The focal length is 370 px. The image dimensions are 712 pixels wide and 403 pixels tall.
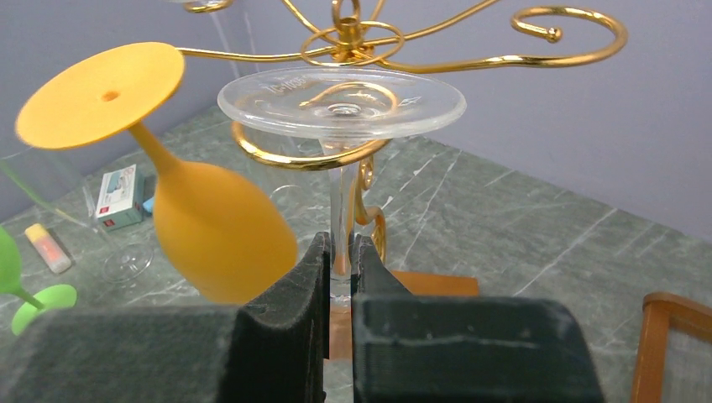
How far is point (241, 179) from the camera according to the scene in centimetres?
24.0

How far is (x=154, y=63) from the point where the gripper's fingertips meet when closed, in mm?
128

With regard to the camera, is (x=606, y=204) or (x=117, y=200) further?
(x=117, y=200)

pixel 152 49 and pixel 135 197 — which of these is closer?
pixel 152 49

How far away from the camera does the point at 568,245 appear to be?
474 mm

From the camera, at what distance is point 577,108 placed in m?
0.47

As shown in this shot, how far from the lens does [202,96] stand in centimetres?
81.6

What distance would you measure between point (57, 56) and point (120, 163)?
19.9cm

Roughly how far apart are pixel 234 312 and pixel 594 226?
0.56 m

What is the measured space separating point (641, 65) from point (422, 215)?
31.1 centimetres

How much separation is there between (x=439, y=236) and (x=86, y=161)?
0.66 metres

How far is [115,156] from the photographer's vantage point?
0.71 metres

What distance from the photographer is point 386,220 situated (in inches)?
20.93

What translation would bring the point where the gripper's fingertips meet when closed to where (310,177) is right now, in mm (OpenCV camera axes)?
(-82, -56, 462)

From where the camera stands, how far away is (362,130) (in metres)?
0.10

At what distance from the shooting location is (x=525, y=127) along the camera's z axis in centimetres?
53.8

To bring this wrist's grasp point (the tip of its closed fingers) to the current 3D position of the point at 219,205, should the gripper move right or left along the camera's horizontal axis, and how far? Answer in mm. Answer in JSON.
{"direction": "left", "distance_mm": 79}

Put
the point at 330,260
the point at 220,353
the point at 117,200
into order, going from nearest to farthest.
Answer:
the point at 220,353
the point at 330,260
the point at 117,200

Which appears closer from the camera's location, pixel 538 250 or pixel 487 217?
pixel 538 250

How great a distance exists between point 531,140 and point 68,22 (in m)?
0.76

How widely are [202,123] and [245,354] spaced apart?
818mm

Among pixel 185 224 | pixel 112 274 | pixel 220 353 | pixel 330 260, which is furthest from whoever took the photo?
pixel 112 274

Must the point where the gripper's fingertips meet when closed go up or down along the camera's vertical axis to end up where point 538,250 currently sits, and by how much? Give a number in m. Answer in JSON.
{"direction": "down", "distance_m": 0.048}

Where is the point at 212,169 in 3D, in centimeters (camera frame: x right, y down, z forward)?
(-9.3, -1.9, 22.5)

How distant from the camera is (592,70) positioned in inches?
17.12

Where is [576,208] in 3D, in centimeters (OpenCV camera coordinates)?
(30.6, 1.3, 51.8)

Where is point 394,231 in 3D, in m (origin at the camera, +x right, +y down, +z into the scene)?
(0.045, 0.045, 0.515)
